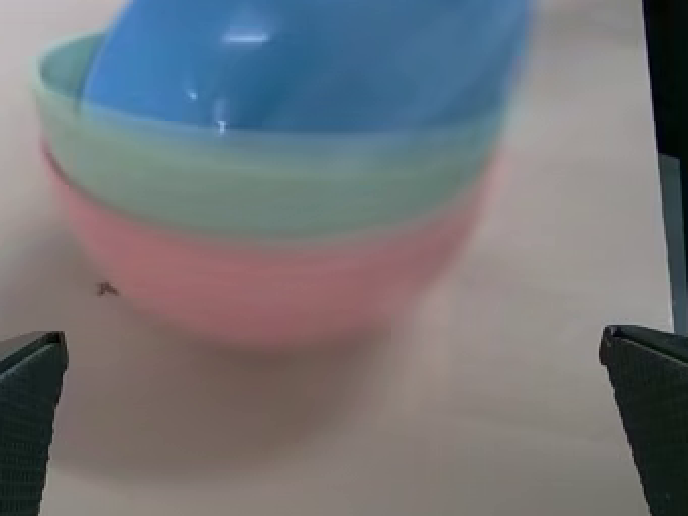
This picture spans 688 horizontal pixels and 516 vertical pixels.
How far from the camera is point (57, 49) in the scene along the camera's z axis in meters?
0.25

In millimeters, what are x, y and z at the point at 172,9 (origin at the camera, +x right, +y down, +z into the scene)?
(-57, -82, 261)

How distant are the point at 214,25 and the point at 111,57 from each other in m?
0.04

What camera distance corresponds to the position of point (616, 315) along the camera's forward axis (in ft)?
0.87

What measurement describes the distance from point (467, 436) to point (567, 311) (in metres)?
0.06

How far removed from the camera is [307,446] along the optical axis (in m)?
0.22

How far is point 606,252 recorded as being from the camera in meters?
0.29

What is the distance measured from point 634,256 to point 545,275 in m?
0.03

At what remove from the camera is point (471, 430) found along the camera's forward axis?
228mm

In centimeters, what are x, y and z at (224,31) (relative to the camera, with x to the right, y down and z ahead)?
(-4.0, -7.7, 26.9)

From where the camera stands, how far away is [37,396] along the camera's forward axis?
0.09 metres

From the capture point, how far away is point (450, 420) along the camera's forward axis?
23.0 cm

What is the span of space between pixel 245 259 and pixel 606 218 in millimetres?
164

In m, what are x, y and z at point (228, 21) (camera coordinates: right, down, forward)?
(-0.039, -0.080, 0.269)

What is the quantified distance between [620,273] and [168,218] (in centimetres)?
16.6

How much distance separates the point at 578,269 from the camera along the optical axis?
279 mm

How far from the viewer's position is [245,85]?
0.27 m

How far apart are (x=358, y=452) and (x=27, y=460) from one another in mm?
145
